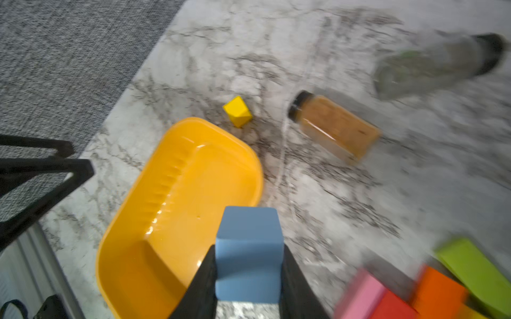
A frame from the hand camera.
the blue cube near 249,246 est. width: 3 centimeters
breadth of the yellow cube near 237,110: 3 centimeters
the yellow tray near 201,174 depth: 30 centimeters
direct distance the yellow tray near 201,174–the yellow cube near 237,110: 12 centimeters
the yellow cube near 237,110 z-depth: 28 centimeters
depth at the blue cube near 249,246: 8 centimeters
